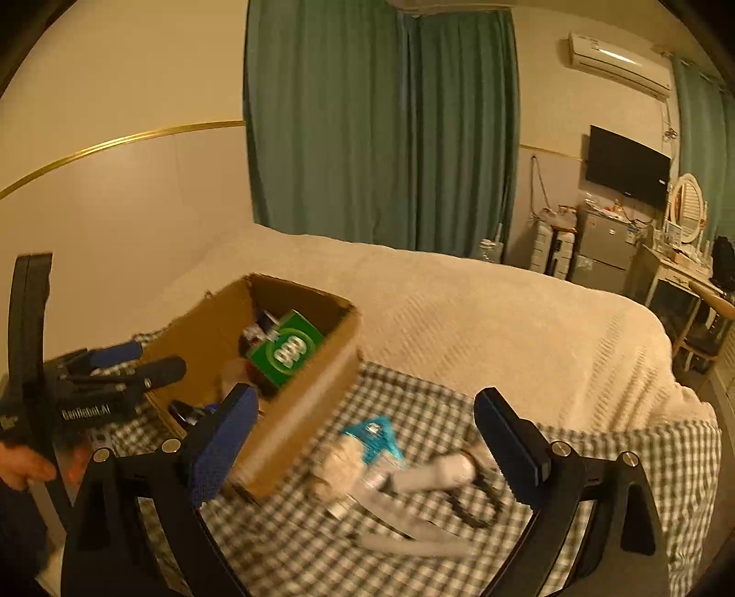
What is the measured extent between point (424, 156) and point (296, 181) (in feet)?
4.321

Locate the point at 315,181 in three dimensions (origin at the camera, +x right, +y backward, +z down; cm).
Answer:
(-26.5, -134.8, -66.0)

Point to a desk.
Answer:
[689, 276]

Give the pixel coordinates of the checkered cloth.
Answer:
(427, 404)

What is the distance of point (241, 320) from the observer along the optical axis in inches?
17.88

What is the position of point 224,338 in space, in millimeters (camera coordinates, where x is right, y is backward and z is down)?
(-238, -431, 49)

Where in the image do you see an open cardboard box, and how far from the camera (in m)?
[317, 381], 0.311 m

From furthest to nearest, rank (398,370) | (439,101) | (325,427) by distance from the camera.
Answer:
1. (439,101)
2. (398,370)
3. (325,427)

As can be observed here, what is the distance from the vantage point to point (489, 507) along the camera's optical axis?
255 mm

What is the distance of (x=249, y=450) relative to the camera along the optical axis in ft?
0.725

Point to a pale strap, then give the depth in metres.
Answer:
[414, 547], 0.225 metres

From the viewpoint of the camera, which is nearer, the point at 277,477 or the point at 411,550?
the point at 411,550

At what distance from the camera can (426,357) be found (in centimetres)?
45.2

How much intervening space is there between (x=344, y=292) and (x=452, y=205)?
6.343 ft

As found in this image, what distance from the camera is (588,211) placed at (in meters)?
1.307

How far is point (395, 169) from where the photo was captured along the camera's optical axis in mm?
2064

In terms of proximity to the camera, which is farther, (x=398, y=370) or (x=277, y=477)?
(x=398, y=370)

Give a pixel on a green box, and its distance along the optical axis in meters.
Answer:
(287, 352), 0.332 meters

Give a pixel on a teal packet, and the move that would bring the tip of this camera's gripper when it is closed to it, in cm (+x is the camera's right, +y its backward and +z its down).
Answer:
(375, 439), offset (1.0, -22.3, 13.8)

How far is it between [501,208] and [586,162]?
2.702ft

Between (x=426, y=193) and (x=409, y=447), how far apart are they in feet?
7.361

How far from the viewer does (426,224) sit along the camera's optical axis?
7.743ft

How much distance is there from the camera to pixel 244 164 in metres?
0.939
